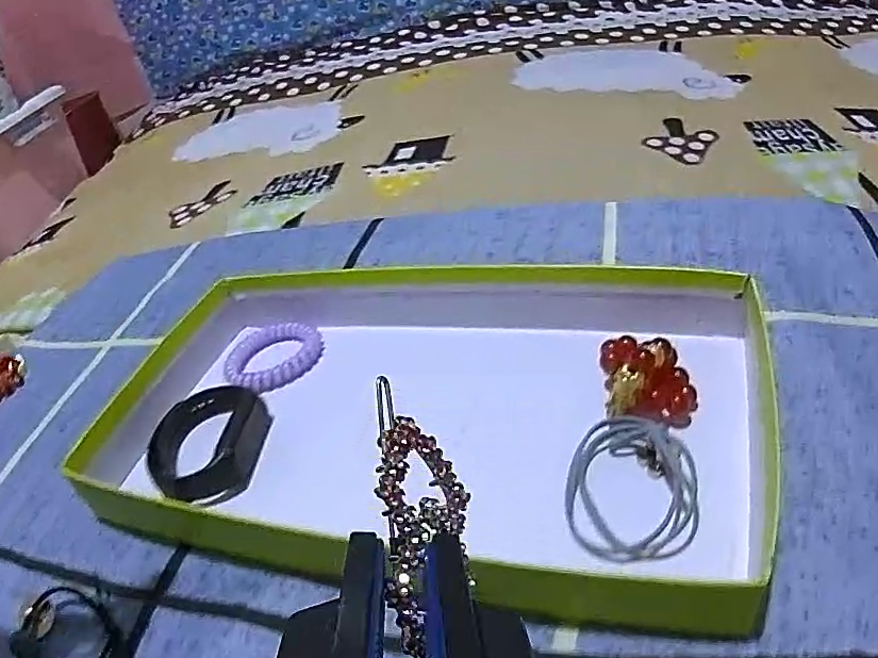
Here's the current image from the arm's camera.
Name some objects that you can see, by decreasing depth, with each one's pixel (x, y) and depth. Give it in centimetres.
purple spiral hair tie: [311, 340]; 33.3 cm
green-rimmed white box: [498, 364]; 29.2 cm
black wristband: [233, 463]; 26.7 cm
gray cable loop: [626, 436]; 22.9 cm

